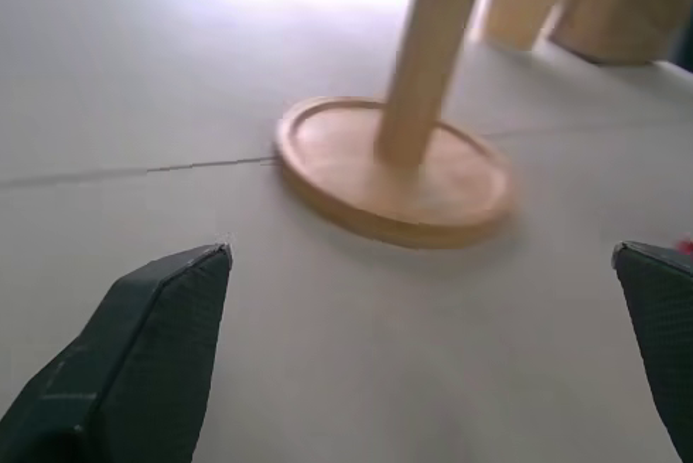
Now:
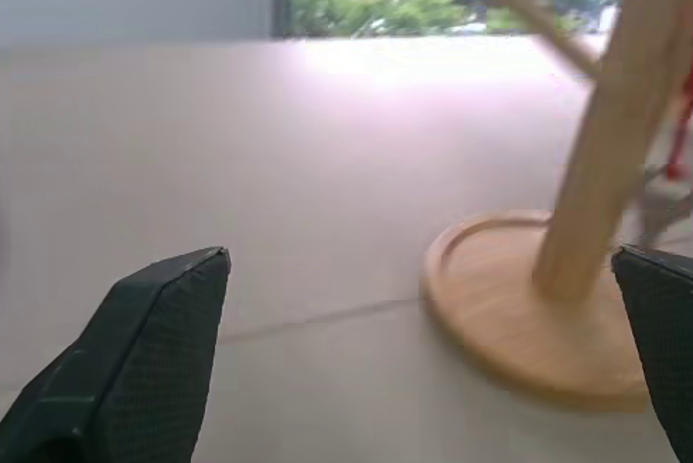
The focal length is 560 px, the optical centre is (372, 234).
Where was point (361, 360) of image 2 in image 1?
[208, 203]
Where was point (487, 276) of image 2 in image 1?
[334, 143]
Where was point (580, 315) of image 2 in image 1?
[416, 174]
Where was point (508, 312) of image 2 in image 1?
[350, 167]
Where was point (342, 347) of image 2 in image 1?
[190, 193]
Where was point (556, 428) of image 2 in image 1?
[388, 257]
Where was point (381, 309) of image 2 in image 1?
[231, 167]
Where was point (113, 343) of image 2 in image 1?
on the gripper
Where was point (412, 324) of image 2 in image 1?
[260, 180]
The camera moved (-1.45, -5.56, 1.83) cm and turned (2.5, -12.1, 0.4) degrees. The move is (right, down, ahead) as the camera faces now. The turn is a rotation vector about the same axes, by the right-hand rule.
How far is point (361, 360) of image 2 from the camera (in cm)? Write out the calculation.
Match in image 1: (208, 203)
Lens distortion: small
Corrected for the turn = (208, 203) rotated by (-2.5, 12.1, -0.4) degrees = (331, 229)
Parallax in y = 229 - 360 = -131 px
Pixels from centre = 229 - 234 = -5 px
Depth = (focal length * move down - pixels from centre * move ahead) / parallax = (560 * (-5.56) - (-5) * 1.83) / (-131) = (-3113.6 - (-9.15)) / (-131) = -3104.45 / (-131) = 23.7 cm
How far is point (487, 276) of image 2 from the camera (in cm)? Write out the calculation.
Match in image 1: (334, 143)
Lens distortion: small
Corrected for the turn = (334, 143) rotated by (-2.5, 12.1, -0.4) degrees = (452, 167)
Parallax in y = 167 - 276 = -109 px
Pixels from centre = 167 - 234 = -67 px
Depth = (focal length * move down - pixels from centre * move ahead) / parallax = (560 * (-5.56) - (-67) * 1.83) / (-109) = (-3113.6 - (-122.61)) / (-109) = -2990.99 / (-109) = 27.4 cm
